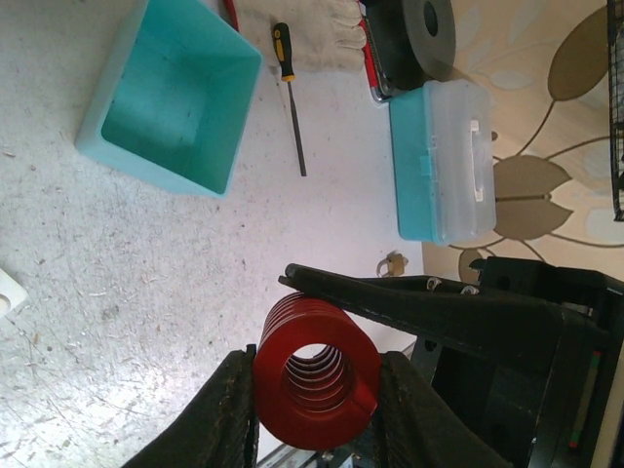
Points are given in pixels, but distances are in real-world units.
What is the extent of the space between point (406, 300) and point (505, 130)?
676mm

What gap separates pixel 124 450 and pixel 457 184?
549 millimetres

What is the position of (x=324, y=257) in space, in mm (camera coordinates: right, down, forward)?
(8, 26, 527)

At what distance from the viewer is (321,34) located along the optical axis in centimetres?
51.1

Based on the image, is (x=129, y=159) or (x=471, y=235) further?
(x=471, y=235)

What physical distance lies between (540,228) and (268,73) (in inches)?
20.64

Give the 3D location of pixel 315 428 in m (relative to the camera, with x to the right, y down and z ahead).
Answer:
(-0.001, 0.045, 0.090)

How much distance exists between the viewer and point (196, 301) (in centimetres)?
37.9

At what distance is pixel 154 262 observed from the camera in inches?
13.63

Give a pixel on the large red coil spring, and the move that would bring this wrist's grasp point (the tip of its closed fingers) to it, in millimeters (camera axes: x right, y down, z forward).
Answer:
(327, 329), offset (1, -12, -4)

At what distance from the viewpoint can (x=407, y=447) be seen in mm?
69

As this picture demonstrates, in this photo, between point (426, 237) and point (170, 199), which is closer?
point (170, 199)

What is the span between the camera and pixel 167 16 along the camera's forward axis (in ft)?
1.025

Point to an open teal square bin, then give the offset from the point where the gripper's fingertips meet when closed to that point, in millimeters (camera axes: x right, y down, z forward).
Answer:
(145,161), offset (-124, -89, 174)

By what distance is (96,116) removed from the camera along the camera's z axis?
26.0cm

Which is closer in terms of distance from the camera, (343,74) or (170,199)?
(170,199)

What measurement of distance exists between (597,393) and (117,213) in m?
0.337

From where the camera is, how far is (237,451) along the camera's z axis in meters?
0.078

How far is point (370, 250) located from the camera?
24.14 inches
